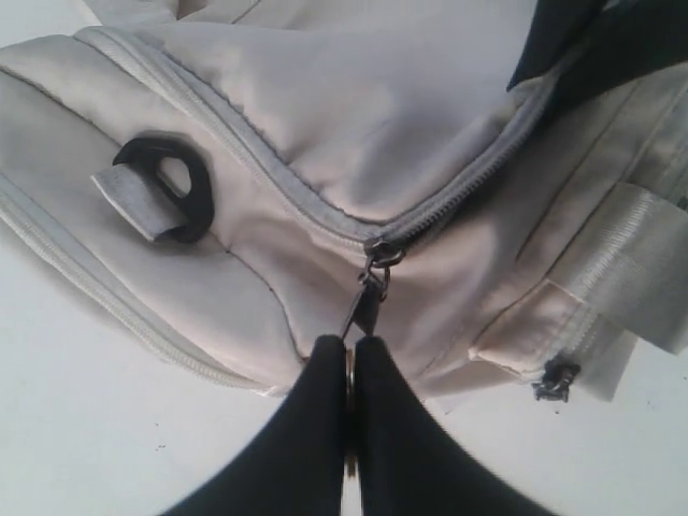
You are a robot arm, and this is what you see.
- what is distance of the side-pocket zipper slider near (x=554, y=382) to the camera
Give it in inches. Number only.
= 5.9
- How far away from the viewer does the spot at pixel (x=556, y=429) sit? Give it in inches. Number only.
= 11.3
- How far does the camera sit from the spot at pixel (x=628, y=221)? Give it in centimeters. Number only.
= 14.5
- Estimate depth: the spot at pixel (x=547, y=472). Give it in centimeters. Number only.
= 28.4
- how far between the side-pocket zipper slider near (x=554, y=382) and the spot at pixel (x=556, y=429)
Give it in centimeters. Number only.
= 16.1
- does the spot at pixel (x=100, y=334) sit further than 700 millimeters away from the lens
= no
